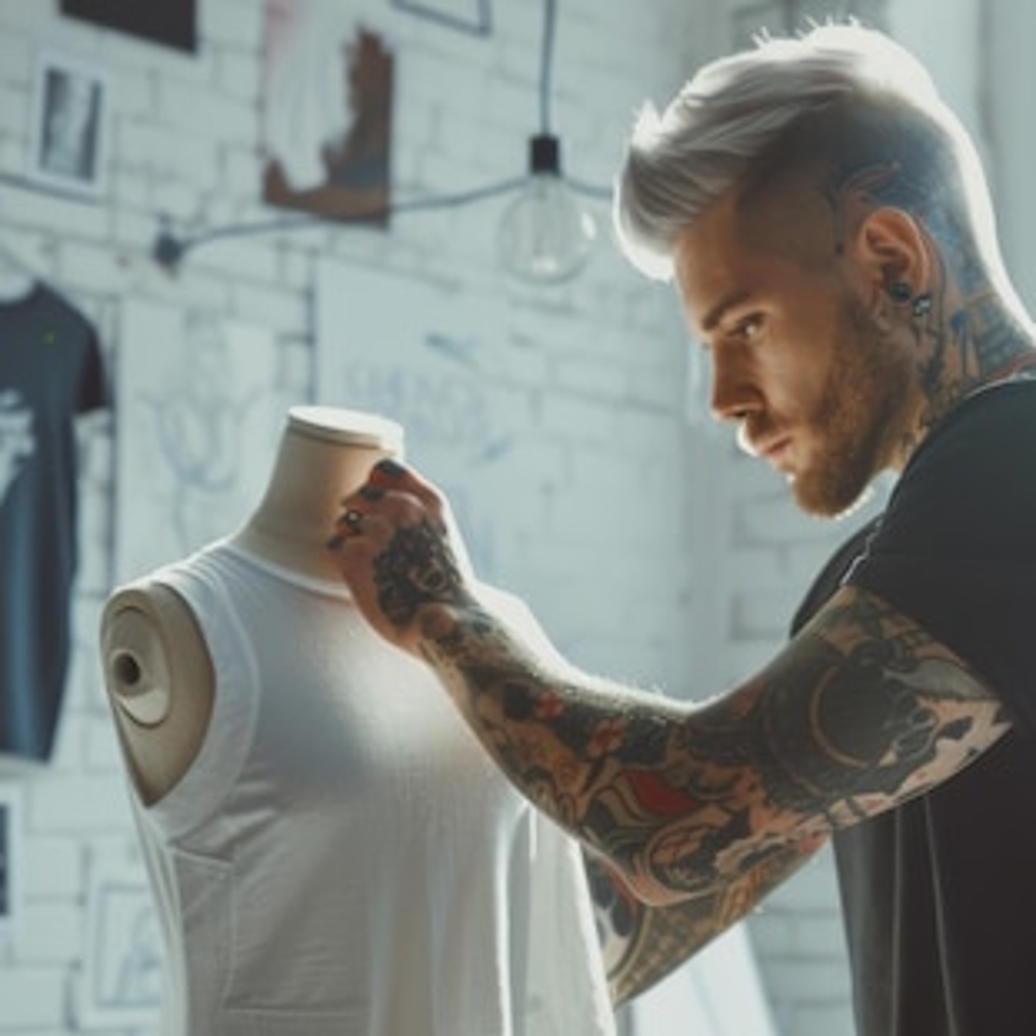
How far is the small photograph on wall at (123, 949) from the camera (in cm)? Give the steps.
Opposite edges: (118, 872), (117, 1027)
True span ~ 21.7 cm
Span in pixels = sqrt((118 - 117)**2 + (1027 - 872)**2) = 155 px
Focal length ~ 2640 px
Distance from the camera = focal length * true span / span in pixels = 2640 * 21.7 / 155 = 369.6 cm
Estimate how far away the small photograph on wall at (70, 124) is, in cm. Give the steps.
Opposite edges: (74, 62), (67, 185)
True span ~ 17.1 cm
Span in pixels = sqrt((74 - 67)**2 + (185 - 62)**2) = 123 px
Distance from the camera = focal length * true span / span in pixels = 2640 * 17.1 / 123 = 367.0 cm
